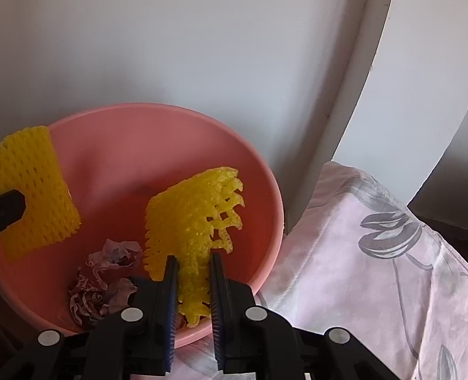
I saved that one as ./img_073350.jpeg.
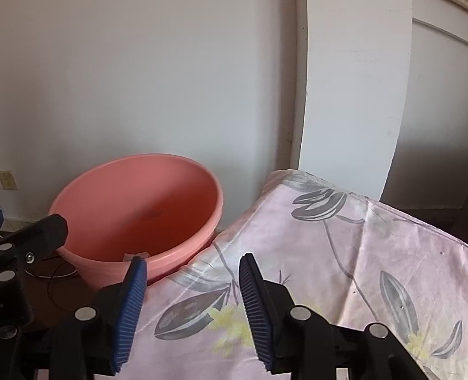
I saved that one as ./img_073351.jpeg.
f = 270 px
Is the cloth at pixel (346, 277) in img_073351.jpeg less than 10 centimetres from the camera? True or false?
false
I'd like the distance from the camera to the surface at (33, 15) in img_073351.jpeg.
48.4 centimetres.
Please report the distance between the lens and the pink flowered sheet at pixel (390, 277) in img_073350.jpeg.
Close to 20.8 centimetres.
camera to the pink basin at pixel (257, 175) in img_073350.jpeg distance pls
21.3 centimetres, roughly.
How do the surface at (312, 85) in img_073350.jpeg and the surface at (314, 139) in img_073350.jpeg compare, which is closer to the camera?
That's the surface at (312, 85) in img_073350.jpeg.
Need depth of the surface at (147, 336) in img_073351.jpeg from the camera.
Close to 19.9 centimetres.
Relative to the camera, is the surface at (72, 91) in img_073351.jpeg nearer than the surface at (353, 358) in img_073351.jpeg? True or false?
false
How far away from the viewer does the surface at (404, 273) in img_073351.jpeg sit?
Depth: 26.2 centimetres.
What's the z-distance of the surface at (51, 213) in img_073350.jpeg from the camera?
14.2 centimetres from the camera.
